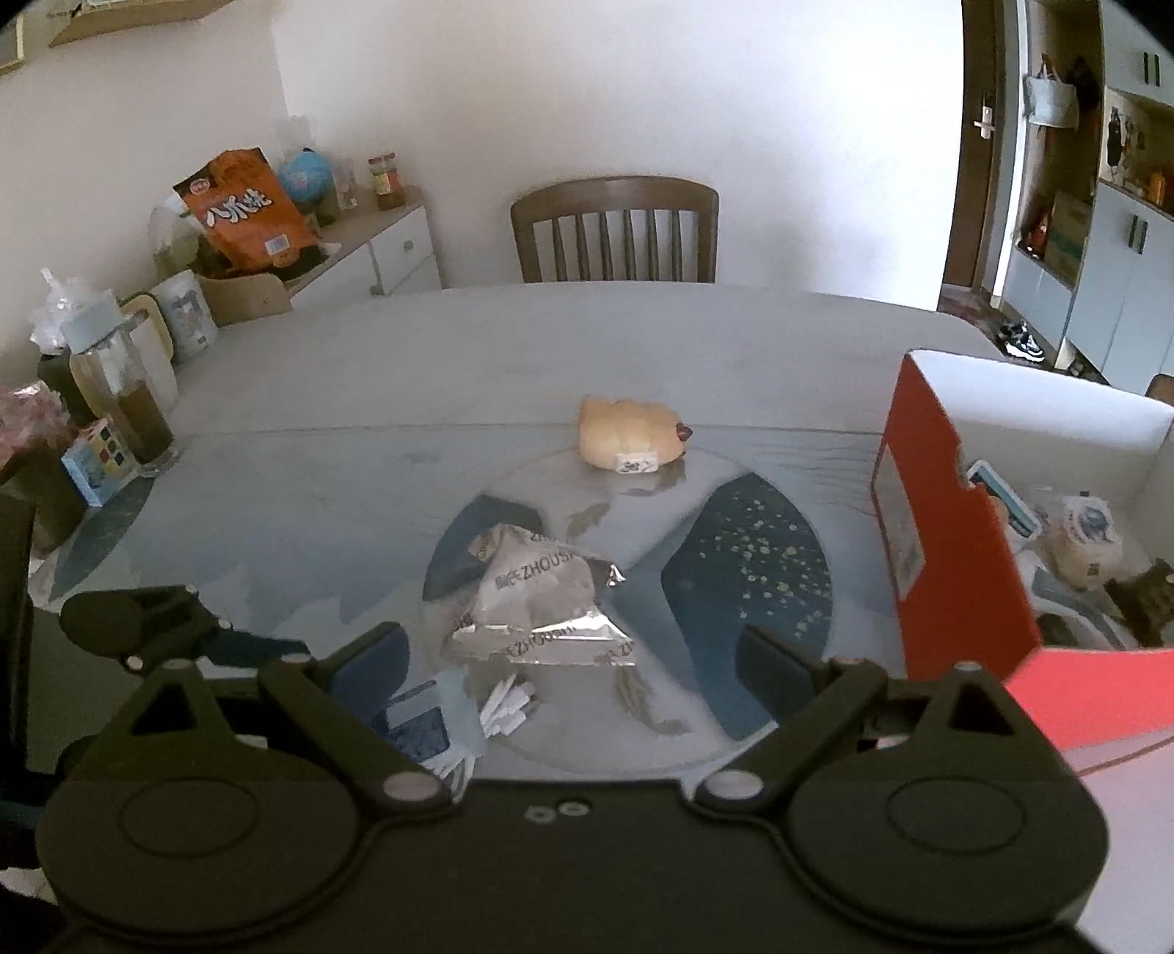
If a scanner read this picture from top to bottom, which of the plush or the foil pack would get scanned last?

The foil pack

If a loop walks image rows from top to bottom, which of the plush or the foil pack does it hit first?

The plush

